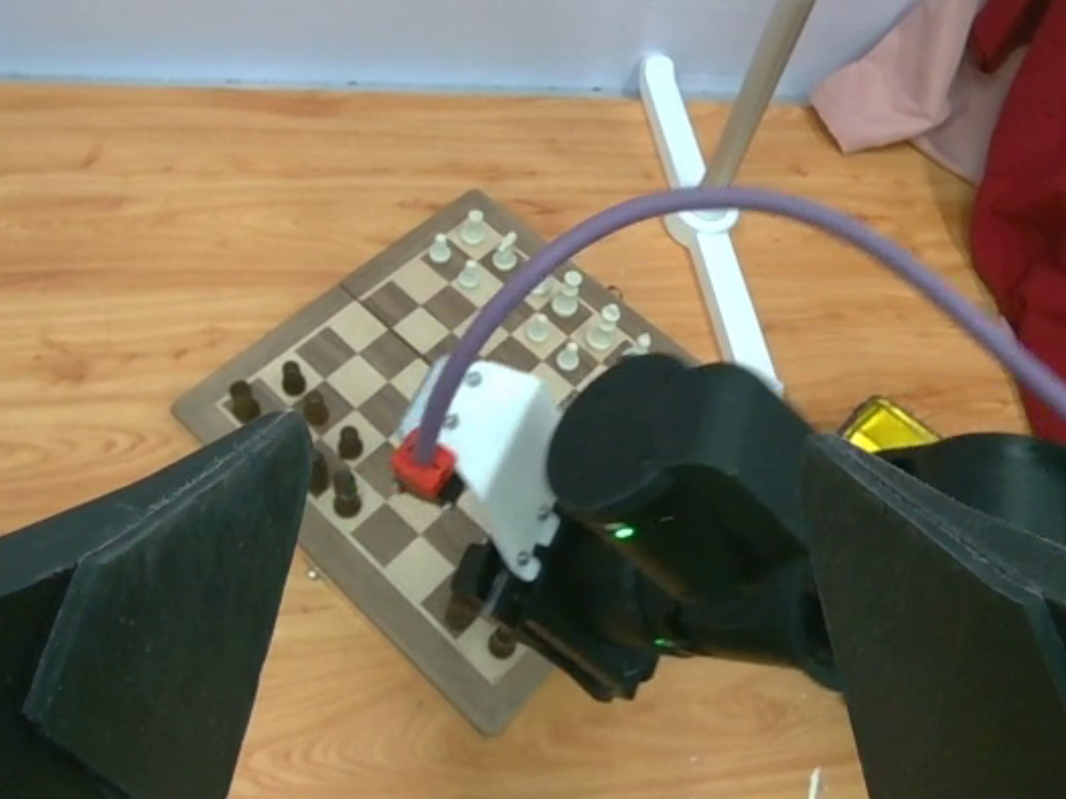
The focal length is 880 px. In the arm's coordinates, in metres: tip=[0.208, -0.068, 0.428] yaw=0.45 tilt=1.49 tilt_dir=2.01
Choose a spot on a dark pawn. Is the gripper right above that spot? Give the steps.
Dark pawn: at (244, 390)
Spot straight below the gripper: (436, 792)
Gap right in the image ≈ -0.141 m
Gap up in the image ≈ 0.209 m
Image right, in the arm's axes = (cos(yaw), sin(yaw)) = (cos(0.45), sin(0.45)) = (0.900, 0.435)
Image up, in the arm's axes = (-sin(yaw), cos(yaw)) = (-0.435, 0.900)
Move = gap right × image right + gap up × image up = -0.141 × (0.900, 0.435) + 0.209 × (-0.435, 0.900) = (-0.218, 0.127) m
Target = tip + move = (0.208, -0.068) + (-0.218, 0.127) = (-0.010, 0.059) m
Distance to move = √((-0.218)² + 0.127²) = 0.252 m
Lined up (within 0.02 m)? 0.252 ≥ 0.02, so no
